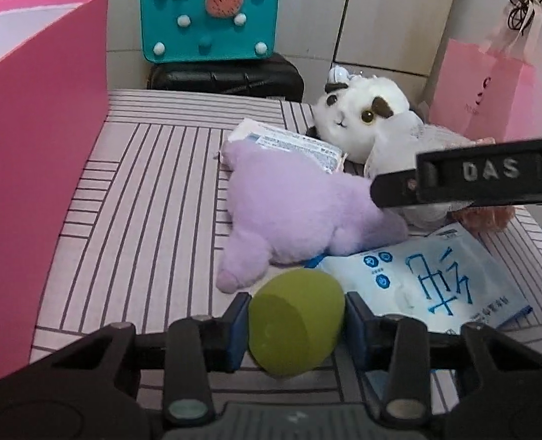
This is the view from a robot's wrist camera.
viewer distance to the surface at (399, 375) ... 7 centimetres.
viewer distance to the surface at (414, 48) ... 101 centimetres.
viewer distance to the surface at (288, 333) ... 13 centimetres.
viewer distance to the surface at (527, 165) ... 10 centimetres.
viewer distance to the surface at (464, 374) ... 8 centimetres.
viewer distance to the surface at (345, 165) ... 29 centimetres.
